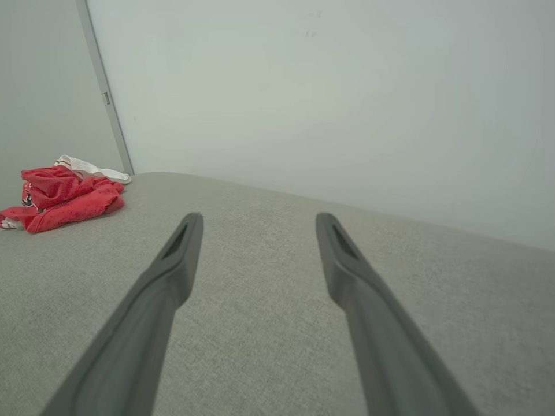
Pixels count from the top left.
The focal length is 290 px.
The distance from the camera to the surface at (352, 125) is 54.0 cm.
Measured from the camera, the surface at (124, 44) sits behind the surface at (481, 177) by 28.9 cm.
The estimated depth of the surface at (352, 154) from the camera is 56.4 cm.
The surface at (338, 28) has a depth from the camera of 48.5 cm.
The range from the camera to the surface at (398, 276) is 28.5 cm.
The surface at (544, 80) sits 38.4 cm from the camera.
